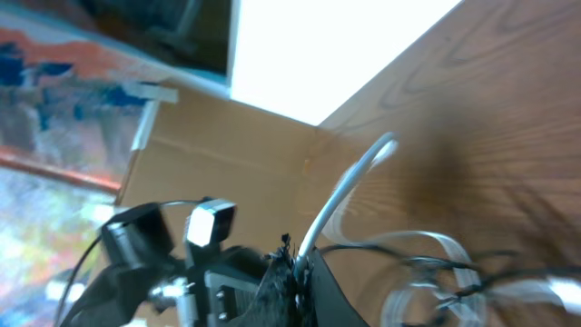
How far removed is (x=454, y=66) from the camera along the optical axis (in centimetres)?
43.1

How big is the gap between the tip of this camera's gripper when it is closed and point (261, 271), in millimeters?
233

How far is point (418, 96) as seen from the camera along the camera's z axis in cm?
50.3

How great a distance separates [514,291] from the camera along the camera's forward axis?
0.26 metres

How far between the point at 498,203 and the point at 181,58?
1018mm

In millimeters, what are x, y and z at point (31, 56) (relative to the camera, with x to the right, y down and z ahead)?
(-838, -345, 954)

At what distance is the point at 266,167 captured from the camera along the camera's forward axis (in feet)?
3.50

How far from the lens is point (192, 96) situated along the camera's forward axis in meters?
1.06

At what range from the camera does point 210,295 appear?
0.929ft

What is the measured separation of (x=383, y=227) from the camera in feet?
1.63

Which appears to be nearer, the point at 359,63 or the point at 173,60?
the point at 359,63

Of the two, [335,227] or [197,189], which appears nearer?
[335,227]

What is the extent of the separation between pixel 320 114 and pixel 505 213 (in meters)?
0.80

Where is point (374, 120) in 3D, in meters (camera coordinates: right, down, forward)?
(0.190, -0.092, 0.646)

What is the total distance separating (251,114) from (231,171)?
22.2 centimetres

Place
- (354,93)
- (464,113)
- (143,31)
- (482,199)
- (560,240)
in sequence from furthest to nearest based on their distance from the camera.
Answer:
(143,31)
(354,93)
(464,113)
(482,199)
(560,240)

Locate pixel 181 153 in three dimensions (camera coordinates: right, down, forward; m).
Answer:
(-0.367, -0.028, 1.012)

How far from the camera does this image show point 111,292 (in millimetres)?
328

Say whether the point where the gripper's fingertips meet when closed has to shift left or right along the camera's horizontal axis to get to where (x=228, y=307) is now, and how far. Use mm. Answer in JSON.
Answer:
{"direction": "left", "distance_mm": 57}

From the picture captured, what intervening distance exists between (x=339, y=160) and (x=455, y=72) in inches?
15.56

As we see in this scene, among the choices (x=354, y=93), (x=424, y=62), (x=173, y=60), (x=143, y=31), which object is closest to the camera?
(x=424, y=62)

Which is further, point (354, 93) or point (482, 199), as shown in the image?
point (354, 93)

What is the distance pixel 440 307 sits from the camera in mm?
334

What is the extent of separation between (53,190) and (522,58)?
1.17 metres

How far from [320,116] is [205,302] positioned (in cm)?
85.0

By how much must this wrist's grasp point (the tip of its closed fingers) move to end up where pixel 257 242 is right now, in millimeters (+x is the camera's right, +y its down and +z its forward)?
(-105, 242, 927)

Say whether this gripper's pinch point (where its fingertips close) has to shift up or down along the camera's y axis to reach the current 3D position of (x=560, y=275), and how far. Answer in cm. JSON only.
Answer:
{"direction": "down", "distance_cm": 5.5}
